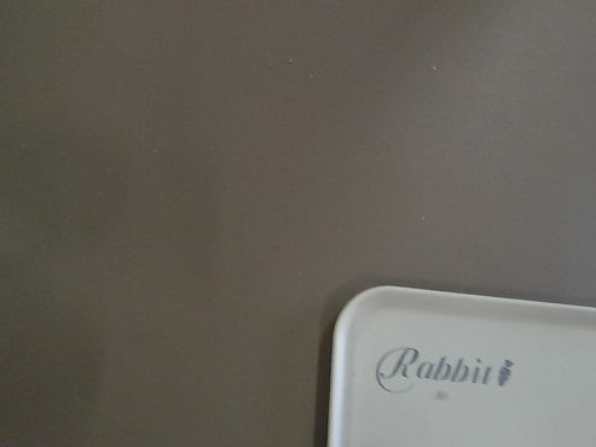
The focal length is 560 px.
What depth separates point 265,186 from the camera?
36.5 centimetres

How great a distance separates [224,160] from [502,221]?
18.8cm

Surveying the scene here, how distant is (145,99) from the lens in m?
0.371

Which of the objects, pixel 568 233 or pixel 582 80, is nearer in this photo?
pixel 568 233

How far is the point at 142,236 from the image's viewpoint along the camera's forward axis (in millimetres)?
350

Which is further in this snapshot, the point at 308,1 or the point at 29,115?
the point at 308,1

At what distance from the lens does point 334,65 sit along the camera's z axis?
39.0cm

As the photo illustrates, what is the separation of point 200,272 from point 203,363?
0.055 m

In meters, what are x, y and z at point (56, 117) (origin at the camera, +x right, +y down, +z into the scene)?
(-0.153, -0.067, 0.362)

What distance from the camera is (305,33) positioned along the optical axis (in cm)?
39.3

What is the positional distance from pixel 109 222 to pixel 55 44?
0.126 metres

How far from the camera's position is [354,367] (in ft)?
1.119

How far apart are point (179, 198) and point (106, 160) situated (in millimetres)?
52

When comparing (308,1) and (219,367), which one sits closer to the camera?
(219,367)

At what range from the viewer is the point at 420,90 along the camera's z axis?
15.41 inches

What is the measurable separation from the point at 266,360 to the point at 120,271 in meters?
0.104

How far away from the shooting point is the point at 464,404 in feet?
1.121

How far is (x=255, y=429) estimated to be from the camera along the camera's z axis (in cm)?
32.8

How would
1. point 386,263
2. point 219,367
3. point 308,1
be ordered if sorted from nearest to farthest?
point 219,367 → point 386,263 → point 308,1

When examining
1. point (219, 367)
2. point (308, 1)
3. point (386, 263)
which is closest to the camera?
point (219, 367)

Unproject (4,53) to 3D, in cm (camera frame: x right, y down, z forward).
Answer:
(-18.8, -10.9, 36.9)

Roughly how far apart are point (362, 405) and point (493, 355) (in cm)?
9.1

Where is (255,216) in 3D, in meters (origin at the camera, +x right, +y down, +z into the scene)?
(-0.027, -0.004, 0.359)
